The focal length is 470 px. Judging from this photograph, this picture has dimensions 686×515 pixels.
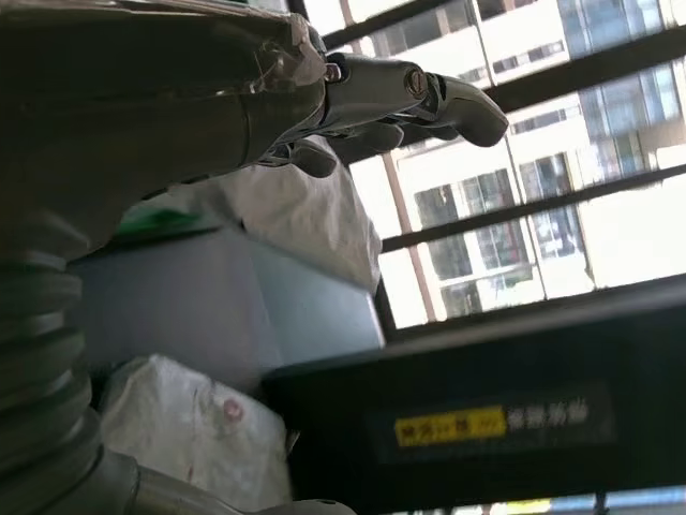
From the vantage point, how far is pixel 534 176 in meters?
1.88

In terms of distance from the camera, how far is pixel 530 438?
13.23 inches

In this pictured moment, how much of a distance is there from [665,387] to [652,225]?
174.6 cm

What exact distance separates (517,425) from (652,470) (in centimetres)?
9.6

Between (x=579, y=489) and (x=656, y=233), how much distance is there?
5.791 feet

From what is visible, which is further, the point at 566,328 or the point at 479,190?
the point at 479,190

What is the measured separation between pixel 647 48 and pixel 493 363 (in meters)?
1.82

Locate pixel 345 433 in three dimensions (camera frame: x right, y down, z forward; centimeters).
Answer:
(0.3, 14.9, 39.2)

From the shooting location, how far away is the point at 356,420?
38.7cm

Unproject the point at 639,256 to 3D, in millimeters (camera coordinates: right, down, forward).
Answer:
(1189, -2, 1748)

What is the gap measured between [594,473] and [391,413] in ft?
0.52

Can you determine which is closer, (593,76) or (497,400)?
(497,400)

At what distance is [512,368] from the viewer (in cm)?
33.5

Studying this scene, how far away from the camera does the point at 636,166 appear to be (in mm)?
1707

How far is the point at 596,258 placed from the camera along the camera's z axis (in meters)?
1.82

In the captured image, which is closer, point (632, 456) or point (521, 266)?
point (632, 456)

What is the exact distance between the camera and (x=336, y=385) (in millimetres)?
391

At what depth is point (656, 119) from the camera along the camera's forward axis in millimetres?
1662

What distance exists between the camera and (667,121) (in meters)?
1.65

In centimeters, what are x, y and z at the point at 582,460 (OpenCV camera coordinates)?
(17.6, 15.0, 32.4)

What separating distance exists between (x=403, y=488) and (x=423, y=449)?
0.04 meters
